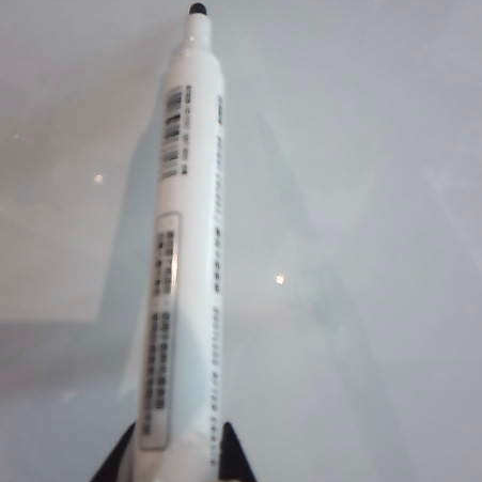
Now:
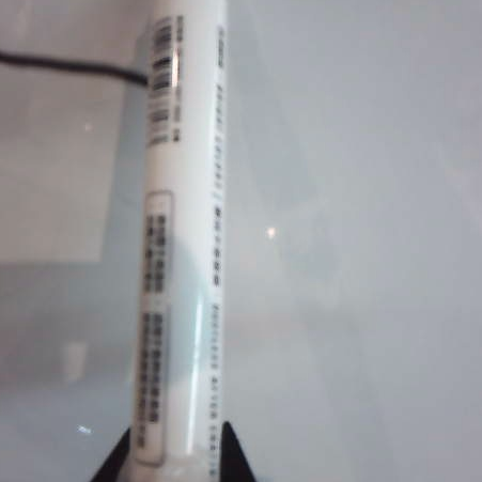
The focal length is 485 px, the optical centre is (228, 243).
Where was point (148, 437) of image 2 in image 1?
moved
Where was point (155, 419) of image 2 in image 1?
moved
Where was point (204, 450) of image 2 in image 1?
moved
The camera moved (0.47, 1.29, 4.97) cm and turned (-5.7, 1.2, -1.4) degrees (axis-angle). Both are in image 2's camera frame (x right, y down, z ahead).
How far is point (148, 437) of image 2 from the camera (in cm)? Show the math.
Match in image 1: it moved, so can't triangulate
Depth by eye ≈ 8.1 cm
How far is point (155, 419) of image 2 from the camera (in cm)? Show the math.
Match in image 1: it moved, so can't triangulate
Depth by eye ≈ 8.1 cm
